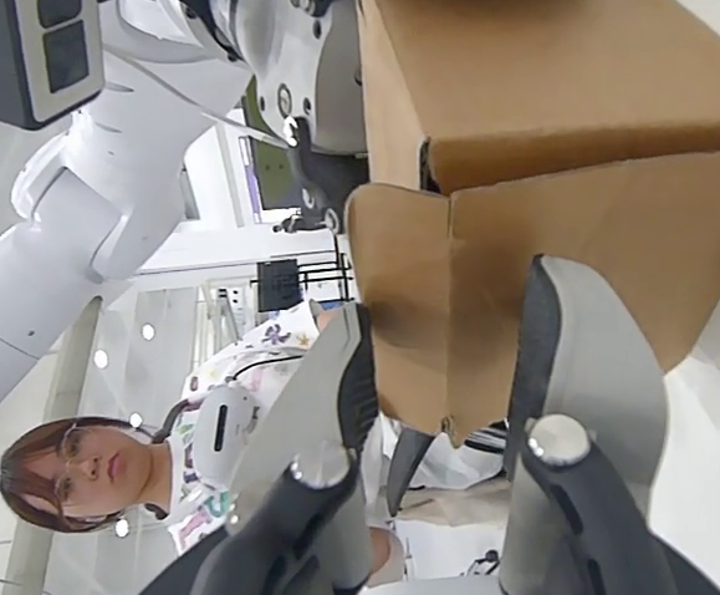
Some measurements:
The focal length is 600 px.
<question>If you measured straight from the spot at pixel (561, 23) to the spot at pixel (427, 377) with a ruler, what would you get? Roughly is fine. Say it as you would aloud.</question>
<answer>Nine centimetres</answer>
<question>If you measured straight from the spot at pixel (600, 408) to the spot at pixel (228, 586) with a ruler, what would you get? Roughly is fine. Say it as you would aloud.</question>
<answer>Six centimetres</answer>
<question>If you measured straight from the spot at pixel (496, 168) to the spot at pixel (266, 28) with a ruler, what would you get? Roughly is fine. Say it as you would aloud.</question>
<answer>Fourteen centimetres</answer>
